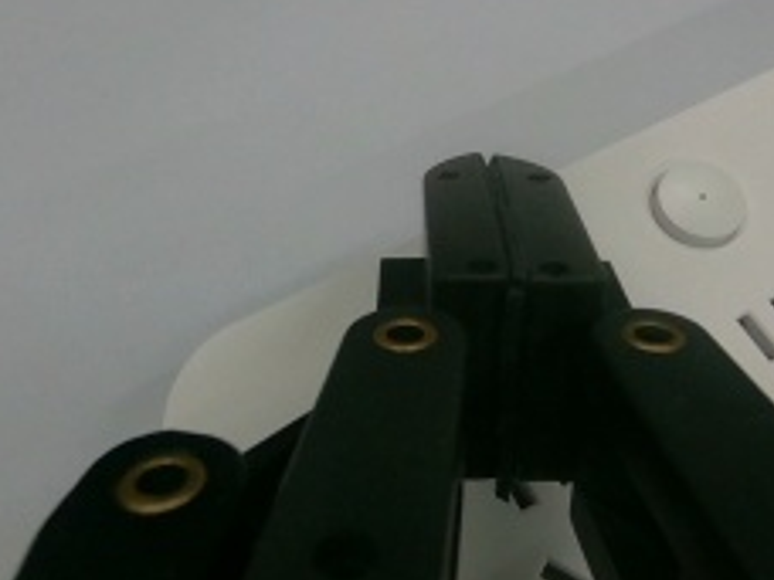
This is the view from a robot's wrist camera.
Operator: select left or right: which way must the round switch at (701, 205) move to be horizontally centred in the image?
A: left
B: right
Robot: A: left
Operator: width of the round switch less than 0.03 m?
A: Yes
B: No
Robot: A: Yes
